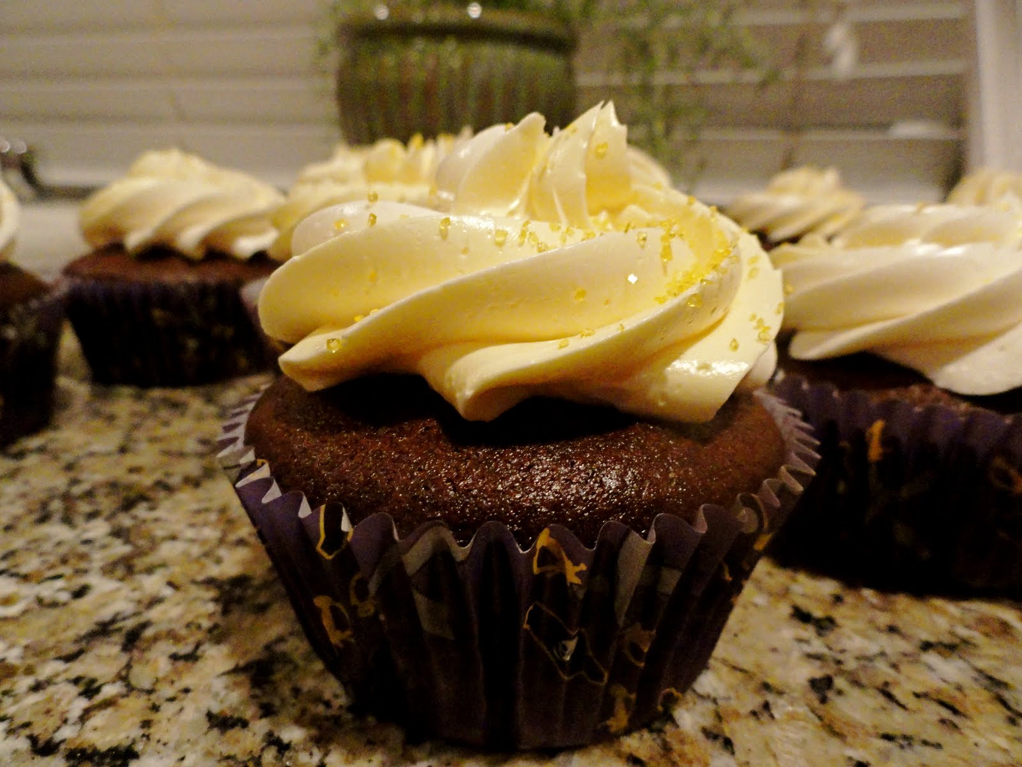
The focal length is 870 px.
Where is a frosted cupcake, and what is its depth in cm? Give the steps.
Position in the image: (522, 438)
Edge pixels: (466, 739), (584, 116)
Apparent span = √((584 - 466)² + (739 - 116)²) = 634 px
True span ≈ 8.3 cm
Depth = focal length × true span / apparent span = 870 × 8.3 / 634 = 11.4 cm
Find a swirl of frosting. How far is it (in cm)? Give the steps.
Position in the image: (529, 307)
Edge pixels: (263, 294), (778, 319)
Apparent span = √((778 - 263)² + (319 - 294)²) = 516 px
True span ≈ 6.8 cm
Depth = focal length × true span / apparent span = 870 × 6.8 / 516 = 11.5 cm
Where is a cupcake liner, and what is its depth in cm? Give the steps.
Position in the image: (513, 604)
Edge pixels: (292, 601), (730, 608)
Apparent span = √((730 - 292)² + (608 - 601)²) = 438 px
True span ≈ 5.7 cm
Depth = focal length × true span / apparent span = 870 × 5.7 / 438 = 11.3 cm
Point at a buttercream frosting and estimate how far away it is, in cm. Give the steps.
Position in the image: (183, 209)
Edge pixels: (83, 204), (275, 209)
Apparent span = √((275 - 83)² + (209 - 204)²) = 192 px
True span ≈ 5.2 cm
Depth = focal length × true span / apparent span = 870 × 5.2 / 192 = 23.6 cm
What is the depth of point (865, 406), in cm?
14.5
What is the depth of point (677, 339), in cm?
11.5
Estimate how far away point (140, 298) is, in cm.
22.3
